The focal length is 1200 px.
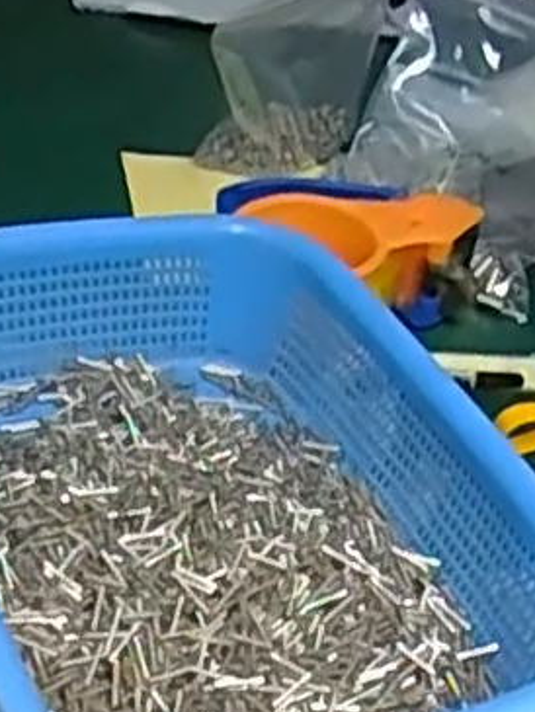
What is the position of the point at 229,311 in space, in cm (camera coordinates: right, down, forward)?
(-1.8, -2.0, 56.3)

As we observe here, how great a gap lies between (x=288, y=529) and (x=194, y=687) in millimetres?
79

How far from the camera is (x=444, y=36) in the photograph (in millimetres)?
716

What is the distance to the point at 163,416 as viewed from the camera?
51.6 centimetres

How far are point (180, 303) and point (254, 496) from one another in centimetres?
12.0

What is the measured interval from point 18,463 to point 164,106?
52.2cm

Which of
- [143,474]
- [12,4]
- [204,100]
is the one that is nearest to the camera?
[143,474]

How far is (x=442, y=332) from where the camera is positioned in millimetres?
659

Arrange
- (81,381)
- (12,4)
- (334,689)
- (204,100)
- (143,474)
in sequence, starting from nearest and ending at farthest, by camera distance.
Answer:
(334,689) < (143,474) < (81,381) < (204,100) < (12,4)

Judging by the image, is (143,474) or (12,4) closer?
(143,474)

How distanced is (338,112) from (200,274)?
0.314m

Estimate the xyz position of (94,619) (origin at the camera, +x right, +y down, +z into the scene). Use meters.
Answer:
(-0.061, 0.093, 0.417)

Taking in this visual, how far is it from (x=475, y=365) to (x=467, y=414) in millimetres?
112

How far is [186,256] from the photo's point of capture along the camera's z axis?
546 millimetres

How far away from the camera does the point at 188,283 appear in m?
0.553

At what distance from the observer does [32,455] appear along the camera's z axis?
0.484 meters

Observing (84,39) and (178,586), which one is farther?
(84,39)

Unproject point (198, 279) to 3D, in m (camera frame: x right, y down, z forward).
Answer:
(-0.031, -0.034, 0.553)

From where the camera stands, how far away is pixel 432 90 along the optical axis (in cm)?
72.2

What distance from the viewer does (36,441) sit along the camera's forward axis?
49.3cm

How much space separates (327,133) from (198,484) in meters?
0.419

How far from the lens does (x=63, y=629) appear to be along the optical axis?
41.2cm

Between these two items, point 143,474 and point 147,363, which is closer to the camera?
point 143,474
